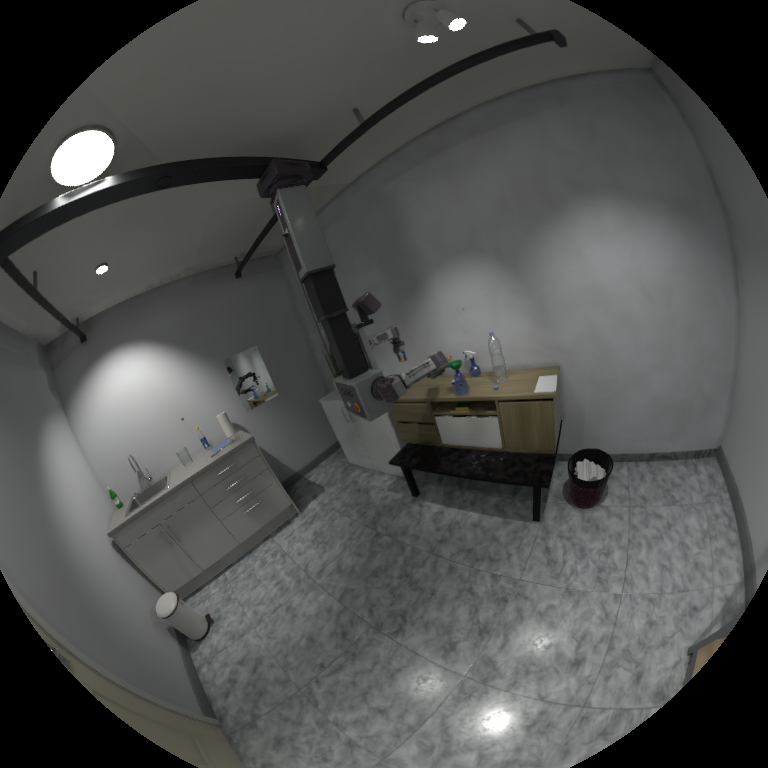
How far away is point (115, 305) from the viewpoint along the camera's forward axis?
1.384m

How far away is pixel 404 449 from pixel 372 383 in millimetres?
944

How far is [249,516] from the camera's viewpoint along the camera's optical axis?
180.9 centimetres

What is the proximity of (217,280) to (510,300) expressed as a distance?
9.013 ft

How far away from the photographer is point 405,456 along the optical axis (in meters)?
1.862

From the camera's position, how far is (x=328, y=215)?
197.9cm

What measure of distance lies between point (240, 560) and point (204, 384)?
1.708 m

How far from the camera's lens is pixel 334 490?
2395 millimetres

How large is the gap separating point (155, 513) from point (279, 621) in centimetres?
121.2

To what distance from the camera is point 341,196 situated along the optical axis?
1798mm

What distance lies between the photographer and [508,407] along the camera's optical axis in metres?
1.346

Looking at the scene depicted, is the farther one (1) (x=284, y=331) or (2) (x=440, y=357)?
(1) (x=284, y=331)

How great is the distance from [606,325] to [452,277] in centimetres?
106.2

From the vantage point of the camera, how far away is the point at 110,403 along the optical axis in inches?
53.98

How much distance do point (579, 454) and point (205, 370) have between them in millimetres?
3195

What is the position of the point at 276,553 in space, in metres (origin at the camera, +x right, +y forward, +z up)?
(-0.907, 1.709, -1.429)

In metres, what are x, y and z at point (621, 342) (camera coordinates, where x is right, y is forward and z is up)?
(1.409, 1.050, 0.246)

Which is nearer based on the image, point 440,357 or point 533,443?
point 440,357

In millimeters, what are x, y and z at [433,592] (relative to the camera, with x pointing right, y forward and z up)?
(279, 1096, -1174)

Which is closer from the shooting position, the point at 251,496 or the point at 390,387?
the point at 390,387

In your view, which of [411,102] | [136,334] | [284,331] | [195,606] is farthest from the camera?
[284,331]

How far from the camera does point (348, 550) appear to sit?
1601 millimetres

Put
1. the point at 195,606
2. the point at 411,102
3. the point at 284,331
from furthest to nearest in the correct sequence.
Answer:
the point at 284,331 → the point at 195,606 → the point at 411,102
